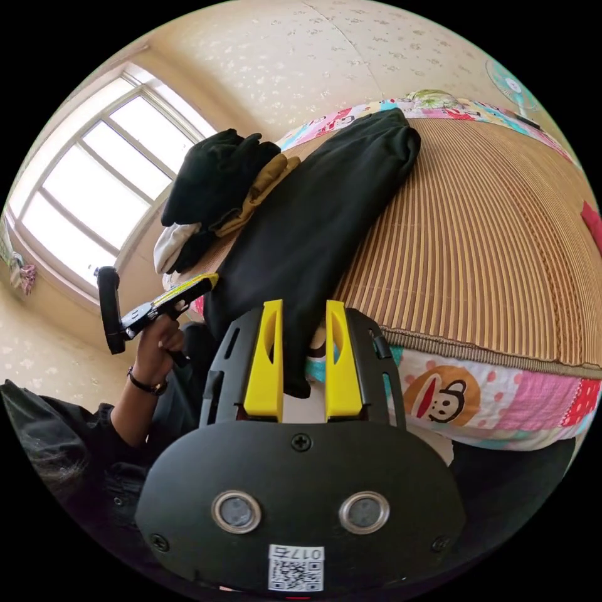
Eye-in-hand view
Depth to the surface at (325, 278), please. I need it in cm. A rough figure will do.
It's roughly 18 cm from the lens.
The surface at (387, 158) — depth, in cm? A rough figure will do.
21 cm.
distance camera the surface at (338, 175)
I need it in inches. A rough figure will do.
The camera is 10 in from the surface at (338, 175).
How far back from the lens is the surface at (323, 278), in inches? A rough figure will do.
Around 7 in.
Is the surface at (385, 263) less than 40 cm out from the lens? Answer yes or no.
yes
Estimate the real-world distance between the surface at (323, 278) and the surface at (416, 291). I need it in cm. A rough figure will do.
9 cm or so.
